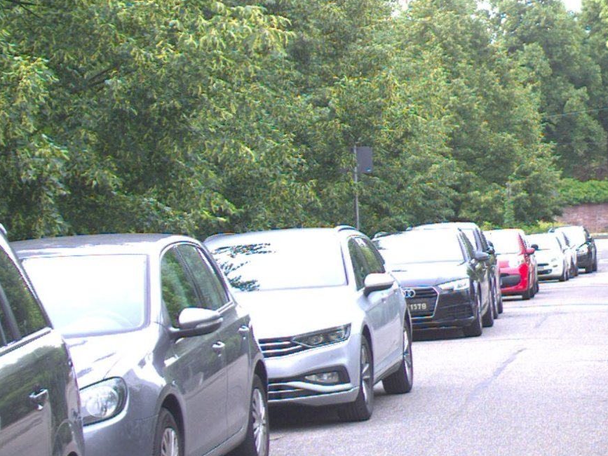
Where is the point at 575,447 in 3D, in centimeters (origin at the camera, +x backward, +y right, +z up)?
(-1513, 172, -138)

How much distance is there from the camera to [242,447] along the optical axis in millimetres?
13212

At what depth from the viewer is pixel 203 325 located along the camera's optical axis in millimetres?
12418

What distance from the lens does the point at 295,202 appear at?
33712mm

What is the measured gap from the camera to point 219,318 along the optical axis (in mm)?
12531

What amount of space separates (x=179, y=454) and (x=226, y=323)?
3.24 ft

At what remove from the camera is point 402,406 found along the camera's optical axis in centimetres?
1912

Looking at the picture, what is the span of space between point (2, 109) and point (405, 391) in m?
4.55

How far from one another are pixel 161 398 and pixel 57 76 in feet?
23.1

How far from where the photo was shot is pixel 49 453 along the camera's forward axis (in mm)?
8662

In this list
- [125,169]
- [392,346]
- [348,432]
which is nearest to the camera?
[348,432]

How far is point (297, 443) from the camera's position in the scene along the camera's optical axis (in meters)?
16.4

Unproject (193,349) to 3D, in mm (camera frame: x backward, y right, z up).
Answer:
(-12385, -565, -620)

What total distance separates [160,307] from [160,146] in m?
9.38

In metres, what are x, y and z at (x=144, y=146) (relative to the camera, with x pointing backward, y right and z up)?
(-21.48, -1.42, 0.72)

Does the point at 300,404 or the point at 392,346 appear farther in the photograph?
the point at 392,346

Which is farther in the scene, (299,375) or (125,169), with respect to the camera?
(125,169)

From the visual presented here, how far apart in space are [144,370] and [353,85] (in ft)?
115

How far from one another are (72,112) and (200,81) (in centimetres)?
127

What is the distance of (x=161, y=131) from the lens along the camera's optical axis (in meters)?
21.4

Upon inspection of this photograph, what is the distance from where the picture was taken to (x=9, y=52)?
62.0 ft

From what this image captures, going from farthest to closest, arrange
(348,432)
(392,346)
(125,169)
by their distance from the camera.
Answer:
(125,169)
(392,346)
(348,432)

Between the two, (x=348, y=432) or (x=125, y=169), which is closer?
(x=348, y=432)
